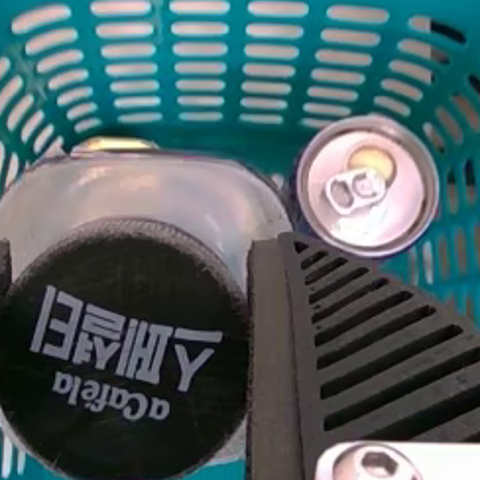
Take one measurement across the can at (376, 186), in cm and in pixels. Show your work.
Physical size ≈ 5.4 cm
Edges: (296, 186), (437, 186)
Size in pixels = 437 − 296 = 141 px
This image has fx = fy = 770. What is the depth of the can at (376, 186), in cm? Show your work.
Depth = focal length × physical size / size in pixels = 770 × 5.4 / 141 = 29.5 cm
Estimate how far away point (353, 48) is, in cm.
35.4
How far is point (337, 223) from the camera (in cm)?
29.3
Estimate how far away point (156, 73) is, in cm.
38.5
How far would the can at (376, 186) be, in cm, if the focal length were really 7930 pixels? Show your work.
Depth = focal length × physical size / size in pixels = 7930 × 5.4 / 141 = 303.7 cm
